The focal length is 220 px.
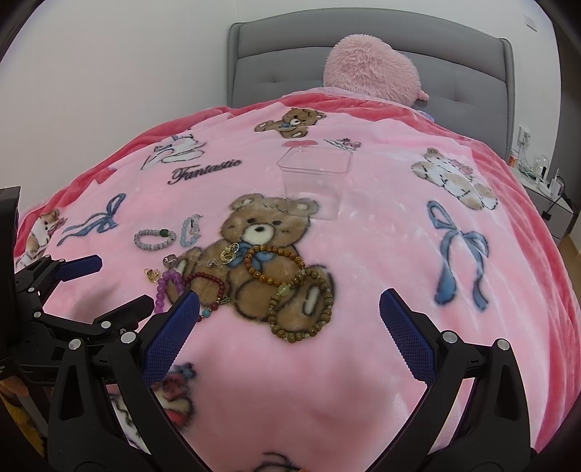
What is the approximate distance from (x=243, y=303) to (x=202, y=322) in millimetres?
46

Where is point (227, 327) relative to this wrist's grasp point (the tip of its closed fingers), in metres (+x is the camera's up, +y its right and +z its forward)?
(-0.054, -0.058, 0.058)

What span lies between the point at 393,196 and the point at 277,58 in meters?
1.068

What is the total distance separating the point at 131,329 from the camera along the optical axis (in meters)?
0.114

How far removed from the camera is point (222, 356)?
6.47 inches

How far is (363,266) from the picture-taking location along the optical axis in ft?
0.758

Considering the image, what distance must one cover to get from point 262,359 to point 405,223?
244mm

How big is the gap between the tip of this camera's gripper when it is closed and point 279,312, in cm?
8.2

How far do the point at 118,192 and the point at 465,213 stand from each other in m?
0.714

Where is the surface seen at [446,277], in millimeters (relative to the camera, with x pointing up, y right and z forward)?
(-53, 175, 199)

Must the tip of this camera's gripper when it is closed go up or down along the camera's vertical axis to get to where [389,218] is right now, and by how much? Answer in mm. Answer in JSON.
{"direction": "up", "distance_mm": 51}

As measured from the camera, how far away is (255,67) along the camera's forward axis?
0.998 metres

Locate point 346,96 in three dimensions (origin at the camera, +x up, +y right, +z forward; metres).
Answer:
(0.497, 0.214, 0.707)

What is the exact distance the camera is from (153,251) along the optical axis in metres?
0.274

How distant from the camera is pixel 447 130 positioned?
1.989ft

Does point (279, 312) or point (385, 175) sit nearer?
point (279, 312)

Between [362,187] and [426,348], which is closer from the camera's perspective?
[426,348]

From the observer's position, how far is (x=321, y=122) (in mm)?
633

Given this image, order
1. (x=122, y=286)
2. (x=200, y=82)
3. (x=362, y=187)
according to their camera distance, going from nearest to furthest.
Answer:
(x=122, y=286) < (x=362, y=187) < (x=200, y=82)

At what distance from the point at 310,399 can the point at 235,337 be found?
86 millimetres

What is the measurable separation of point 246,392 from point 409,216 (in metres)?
0.295

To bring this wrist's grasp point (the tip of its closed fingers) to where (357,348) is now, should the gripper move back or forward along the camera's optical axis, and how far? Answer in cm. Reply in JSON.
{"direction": "forward", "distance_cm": 3.4}

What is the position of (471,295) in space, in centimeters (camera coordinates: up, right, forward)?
(-7.4, 20.3, 17.9)

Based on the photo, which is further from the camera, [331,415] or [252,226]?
[252,226]

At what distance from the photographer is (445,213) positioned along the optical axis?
292mm

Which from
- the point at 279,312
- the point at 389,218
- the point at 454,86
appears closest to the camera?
the point at 279,312

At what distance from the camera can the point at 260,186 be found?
0.391 m
